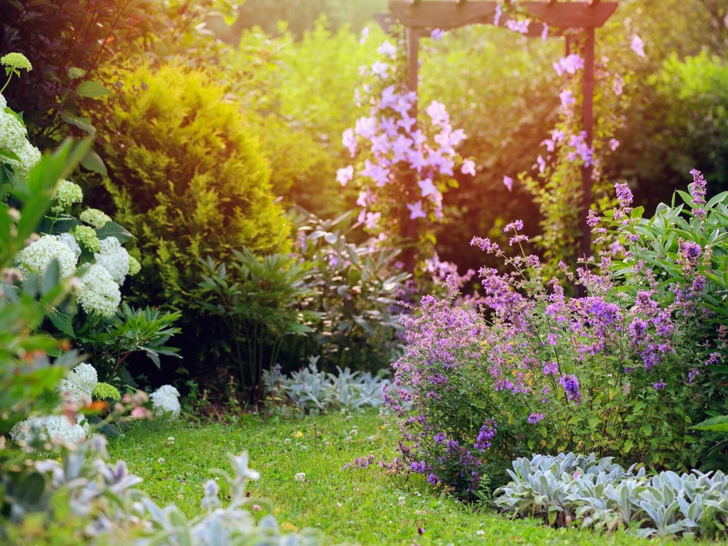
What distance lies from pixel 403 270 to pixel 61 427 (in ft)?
11.9

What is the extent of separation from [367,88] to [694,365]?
14.2 ft

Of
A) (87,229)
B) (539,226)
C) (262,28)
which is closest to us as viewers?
(87,229)

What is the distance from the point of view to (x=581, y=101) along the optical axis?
23.0 feet

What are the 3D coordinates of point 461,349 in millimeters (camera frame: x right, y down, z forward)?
(428, 333, 3230)

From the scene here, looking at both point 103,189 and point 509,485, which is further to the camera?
point 103,189

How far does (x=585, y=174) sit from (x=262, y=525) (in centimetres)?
580

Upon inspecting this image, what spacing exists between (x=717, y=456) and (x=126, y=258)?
3.13 metres

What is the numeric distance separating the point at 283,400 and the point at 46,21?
276cm

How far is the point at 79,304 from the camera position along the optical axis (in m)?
3.74

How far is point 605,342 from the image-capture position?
119 inches

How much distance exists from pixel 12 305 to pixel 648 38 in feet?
37.6

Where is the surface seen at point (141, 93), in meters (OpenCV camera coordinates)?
(-1.48, -1.20, 4.91)

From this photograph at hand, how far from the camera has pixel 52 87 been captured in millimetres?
4285

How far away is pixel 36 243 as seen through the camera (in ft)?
11.3

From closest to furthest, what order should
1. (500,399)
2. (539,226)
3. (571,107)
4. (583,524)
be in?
(583,524) < (500,399) < (571,107) < (539,226)

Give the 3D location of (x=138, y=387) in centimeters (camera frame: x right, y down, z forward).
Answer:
(-147, 74, 481)

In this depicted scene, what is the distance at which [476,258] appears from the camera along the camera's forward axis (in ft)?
31.0

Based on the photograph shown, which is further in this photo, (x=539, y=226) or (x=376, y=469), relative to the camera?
(x=539, y=226)

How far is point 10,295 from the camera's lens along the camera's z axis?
173cm

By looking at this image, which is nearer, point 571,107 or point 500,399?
point 500,399

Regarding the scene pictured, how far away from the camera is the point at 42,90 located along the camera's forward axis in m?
4.27

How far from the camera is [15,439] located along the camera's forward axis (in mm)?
3297
